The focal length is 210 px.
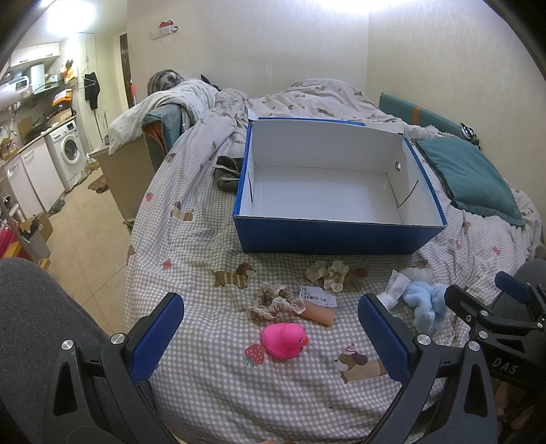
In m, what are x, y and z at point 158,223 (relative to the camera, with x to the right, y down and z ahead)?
(-0.227, -0.019, 0.384)

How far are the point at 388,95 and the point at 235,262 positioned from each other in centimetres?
174.4

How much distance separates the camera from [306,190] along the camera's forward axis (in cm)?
43.2

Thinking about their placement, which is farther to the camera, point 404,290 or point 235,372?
point 404,290

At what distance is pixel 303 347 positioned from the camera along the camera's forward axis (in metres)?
0.216

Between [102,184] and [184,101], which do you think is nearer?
[184,101]

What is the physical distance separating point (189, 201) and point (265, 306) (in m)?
0.306

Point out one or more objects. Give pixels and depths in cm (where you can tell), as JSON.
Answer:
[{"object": "washing machine", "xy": [68, 154]}, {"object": "pink rubber duck", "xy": [284, 340], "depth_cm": 19.9}, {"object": "dark cloth", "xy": [228, 172], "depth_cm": 50.6}, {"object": "fluffy blue cloth", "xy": [425, 302], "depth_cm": 20.2}, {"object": "empty blue box", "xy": [338, 236], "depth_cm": 28.9}, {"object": "rumpled duvet", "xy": [307, 99], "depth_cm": 110.9}]

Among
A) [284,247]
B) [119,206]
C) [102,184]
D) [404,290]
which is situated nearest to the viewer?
[404,290]

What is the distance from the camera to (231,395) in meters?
0.174

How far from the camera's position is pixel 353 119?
107.6cm

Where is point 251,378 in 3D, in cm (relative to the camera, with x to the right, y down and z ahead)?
(-2.1, 16.0, 18.9)

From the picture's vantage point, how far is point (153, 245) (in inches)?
13.88

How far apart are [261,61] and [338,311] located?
1.809 m

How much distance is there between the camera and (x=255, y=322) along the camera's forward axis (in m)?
0.241

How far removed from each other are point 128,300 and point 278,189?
0.367 metres

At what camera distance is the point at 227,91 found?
122.8 centimetres

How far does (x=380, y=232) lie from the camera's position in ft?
0.888
